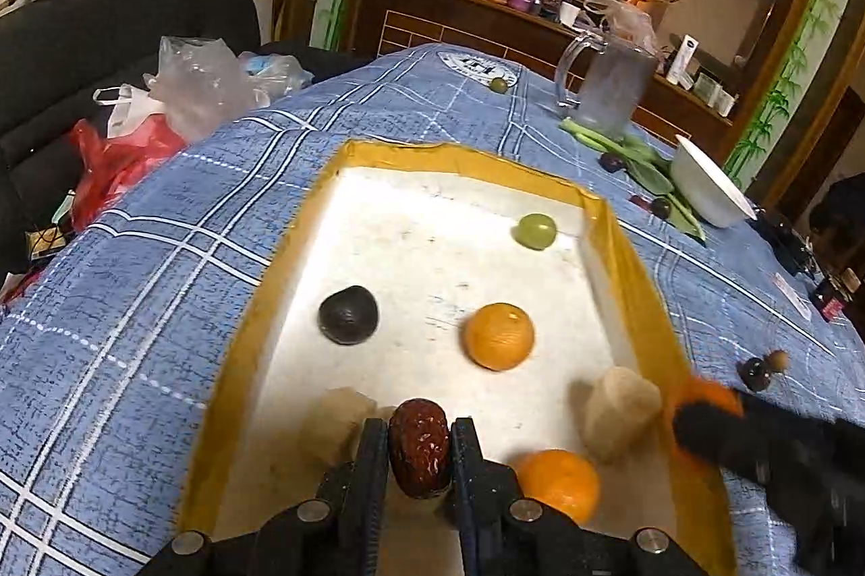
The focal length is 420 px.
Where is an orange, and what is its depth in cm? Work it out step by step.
Location: (497, 334)
Endpoints: (463, 336), (534, 336)
Size in pixels = 534 − 463 = 71 px
Real size ≈ 3.3 cm
Depth = focal length × real size ÷ size in pixels = 420 × 3.3 ÷ 71 = 19.5 cm
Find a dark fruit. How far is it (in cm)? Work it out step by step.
Location: (347, 316)
Endpoints: (321, 330), (376, 303)
Size in pixels = √((376 − 321)² + (330 − 303)²) = 61 px
Real size ≈ 2.7 cm
Depth = focal length × real size ÷ size in pixels = 420 × 2.7 ÷ 61 = 18.6 cm
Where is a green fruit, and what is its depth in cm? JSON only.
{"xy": [535, 231], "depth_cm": 26.2}
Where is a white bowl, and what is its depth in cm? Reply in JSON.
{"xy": [700, 179], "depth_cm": 38.4}
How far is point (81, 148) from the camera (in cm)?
38.7
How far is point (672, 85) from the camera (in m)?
0.85
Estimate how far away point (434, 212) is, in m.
0.27
